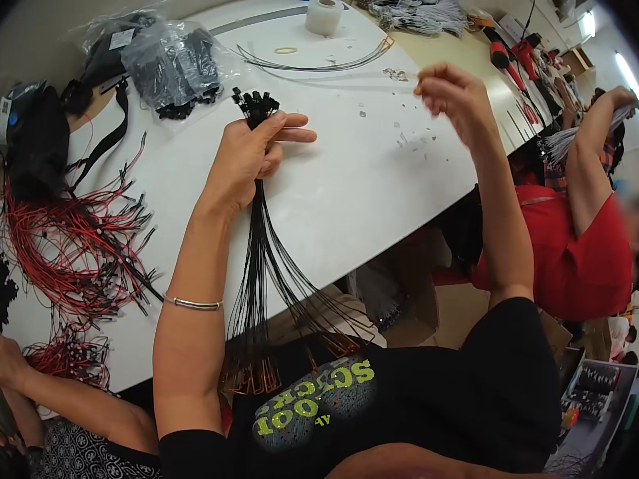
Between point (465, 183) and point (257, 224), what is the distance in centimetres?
33.4

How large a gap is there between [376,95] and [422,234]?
2.155 feet

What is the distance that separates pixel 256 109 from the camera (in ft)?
0.74

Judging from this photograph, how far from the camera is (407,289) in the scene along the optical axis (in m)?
1.03

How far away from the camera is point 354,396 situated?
22.8 centimetres

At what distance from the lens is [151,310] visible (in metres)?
0.23

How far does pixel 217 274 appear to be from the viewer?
226 mm

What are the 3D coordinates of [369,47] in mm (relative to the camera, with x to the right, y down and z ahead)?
(99, -357, 347)

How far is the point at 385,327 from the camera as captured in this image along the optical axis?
1034 mm

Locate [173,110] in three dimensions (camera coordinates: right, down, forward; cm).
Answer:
(-20.1, -18.2, 26.4)

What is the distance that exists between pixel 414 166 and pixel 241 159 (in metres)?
0.25

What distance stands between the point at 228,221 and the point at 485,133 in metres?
0.30

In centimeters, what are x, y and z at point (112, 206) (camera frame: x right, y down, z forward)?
(-27.5, -4.6, 24.0)

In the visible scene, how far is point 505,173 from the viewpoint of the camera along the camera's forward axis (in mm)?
228

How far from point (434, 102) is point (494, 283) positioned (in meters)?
0.26

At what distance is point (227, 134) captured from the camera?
226 millimetres

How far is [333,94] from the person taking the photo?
0.32m
